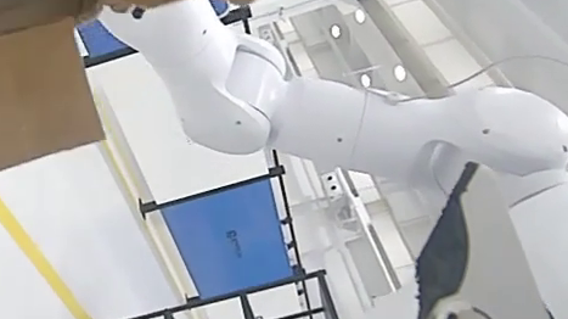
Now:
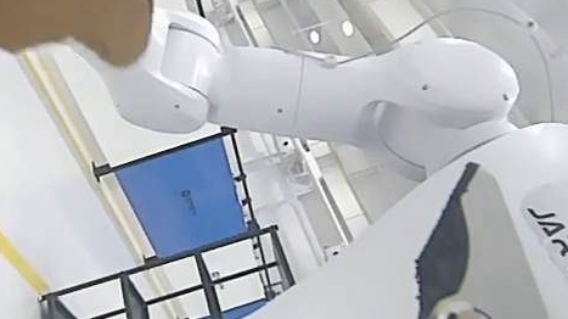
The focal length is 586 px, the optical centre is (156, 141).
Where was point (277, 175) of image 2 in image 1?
[324, 220]
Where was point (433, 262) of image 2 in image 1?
on the gripper
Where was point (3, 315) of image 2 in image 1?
out of view
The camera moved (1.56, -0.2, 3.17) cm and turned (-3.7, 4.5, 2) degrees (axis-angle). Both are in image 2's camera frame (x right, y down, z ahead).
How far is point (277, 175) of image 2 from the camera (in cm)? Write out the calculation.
In image 1: (324, 220)
Lens distortion: small
Corrected for the turn = (324, 220) rotated by (3.7, -4.5, -2) degrees = (276, 176)
Shift in x = 276 - 277 = -1 px, too small to triangulate
Depth by eye ≈ 548.0 cm
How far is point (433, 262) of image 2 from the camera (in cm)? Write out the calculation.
In image 1: it moves with the camera, so can't triangulate
Depth by eye ≈ 10.3 cm
